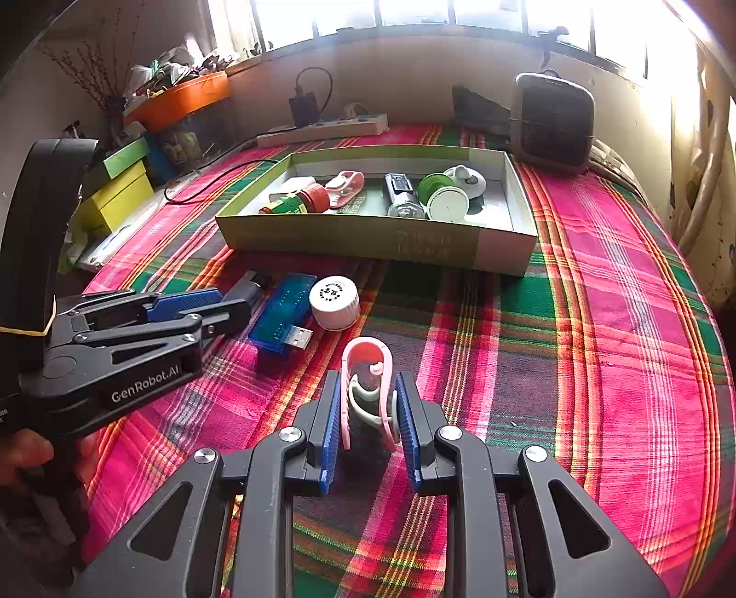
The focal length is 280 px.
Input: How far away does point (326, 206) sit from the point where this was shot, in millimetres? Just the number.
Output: 229
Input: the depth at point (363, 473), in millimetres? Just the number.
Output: 108
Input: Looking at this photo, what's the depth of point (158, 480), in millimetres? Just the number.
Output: 104
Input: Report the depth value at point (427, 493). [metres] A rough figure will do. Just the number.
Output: 0.06
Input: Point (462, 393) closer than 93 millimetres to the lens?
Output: no
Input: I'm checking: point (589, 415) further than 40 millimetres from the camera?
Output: yes
